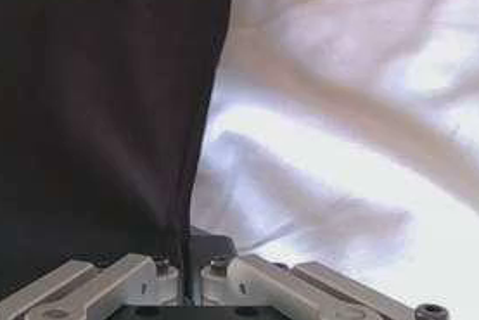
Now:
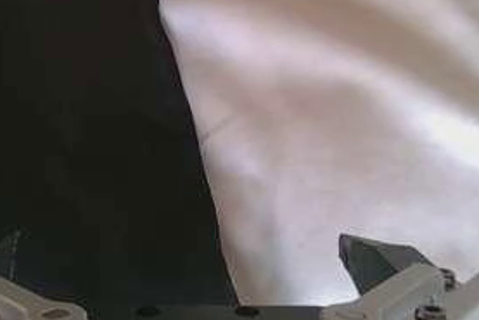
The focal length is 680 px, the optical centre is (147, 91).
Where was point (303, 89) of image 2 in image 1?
[363, 206]
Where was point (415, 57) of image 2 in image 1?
[475, 191]
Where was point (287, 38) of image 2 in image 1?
[352, 154]
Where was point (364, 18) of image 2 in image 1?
[428, 144]
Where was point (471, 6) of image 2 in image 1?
out of view
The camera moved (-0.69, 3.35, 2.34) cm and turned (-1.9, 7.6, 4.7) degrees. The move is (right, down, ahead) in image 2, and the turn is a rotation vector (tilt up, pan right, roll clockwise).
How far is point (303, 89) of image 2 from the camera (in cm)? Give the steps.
In image 1: (363, 206)
Lens distortion: small
Corrected for the turn = (363, 206) rotated by (1.9, -7.6, -4.7) degrees = (274, 166)
Disparity in y = 166 − 89 = 77 px
Pixels from centre = 166 − 91 = 75 px
Depth = (focal length × move down − pixels from centre × move ahead) ÷ disparity = (680 × 3.35 − 75 × 2.34) ÷ 77 = (2278 − 175.5) ÷ 77 = 2102.5 ÷ 77 = 27.3 cm
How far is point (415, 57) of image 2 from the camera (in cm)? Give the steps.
In image 1: (475, 191)
Lens distortion: small
Corrected for the turn = (475, 191) rotated by (1.9, -7.6, -4.7) degrees = (375, 141)
Disparity in y = 141 − 57 = 84 px
Pixels from centre = 141 − 91 = 50 px
Depth = (focal length × move down − pixels from centre × move ahead) ÷ disparity = (680 × 3.35 − 50 × 2.34) ÷ 84 = (2278 − 117) ÷ 84 = 2161 ÷ 84 = 25.7 cm
